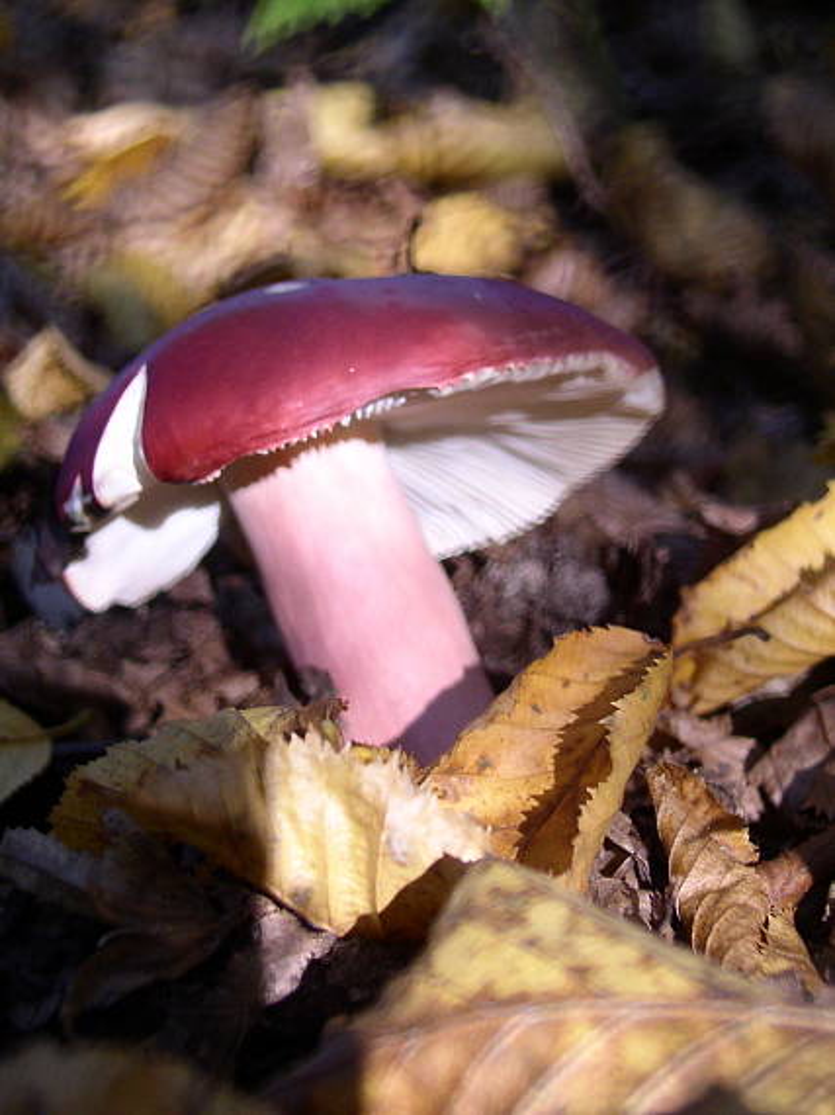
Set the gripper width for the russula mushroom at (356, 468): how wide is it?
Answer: 0.095 m
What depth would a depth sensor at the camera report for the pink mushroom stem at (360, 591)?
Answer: 0.239 m
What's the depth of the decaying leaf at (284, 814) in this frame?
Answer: 0.184 m
